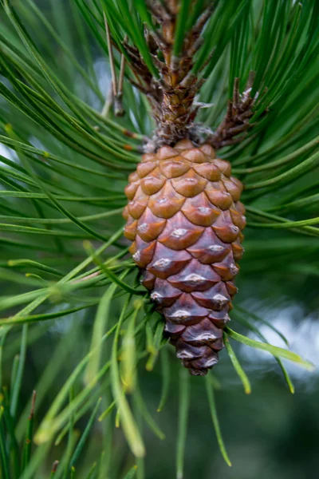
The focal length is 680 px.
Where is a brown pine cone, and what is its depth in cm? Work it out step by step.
Location: (187, 243)
Opposite edges: (178, 143), (200, 374)
Apparent span = √((200 - 178)² + (374 - 143)²) = 232 px
Real span ≈ 9.2 cm
Depth = focal length · real span / apparent span = 680 · 9.2 / 232 = 27.0 cm
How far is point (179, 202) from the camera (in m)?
0.268
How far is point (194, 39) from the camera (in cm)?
24.8
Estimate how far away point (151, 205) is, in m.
0.272
